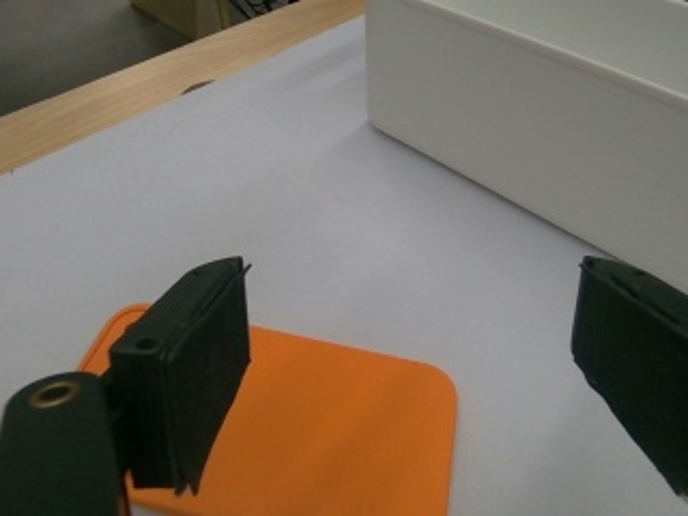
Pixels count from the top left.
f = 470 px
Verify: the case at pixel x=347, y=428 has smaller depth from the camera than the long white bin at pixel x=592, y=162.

Yes.

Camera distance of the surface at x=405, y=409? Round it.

About 18 cm.

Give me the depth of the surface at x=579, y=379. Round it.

About 20 cm.

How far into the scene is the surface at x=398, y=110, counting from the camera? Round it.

About 28 cm.

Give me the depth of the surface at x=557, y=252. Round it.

About 25 cm.

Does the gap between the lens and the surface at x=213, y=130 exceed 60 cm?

No.

